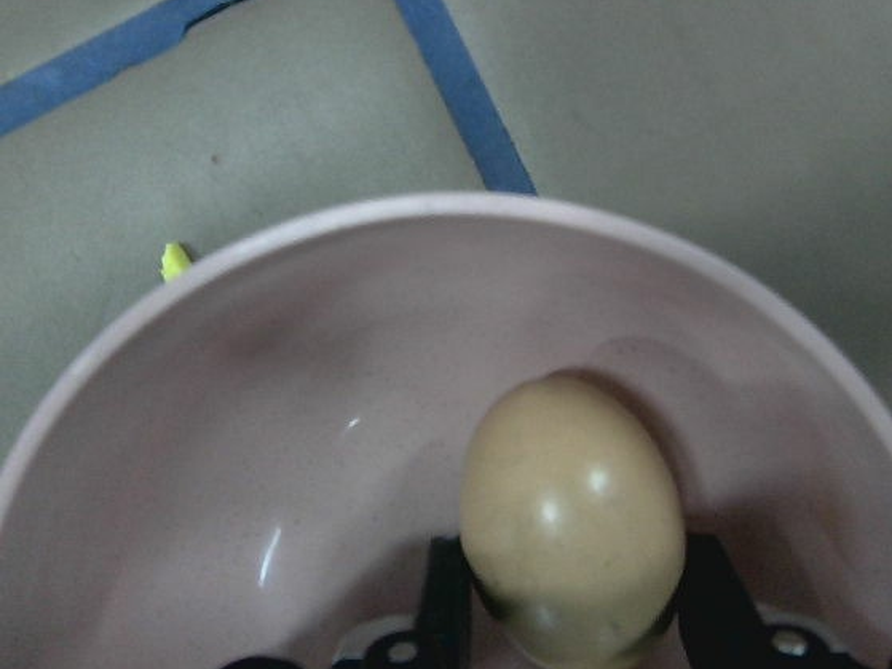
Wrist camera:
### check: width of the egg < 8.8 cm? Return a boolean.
true

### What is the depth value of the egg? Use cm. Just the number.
13.9

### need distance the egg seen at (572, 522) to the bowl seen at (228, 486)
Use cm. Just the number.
7.3

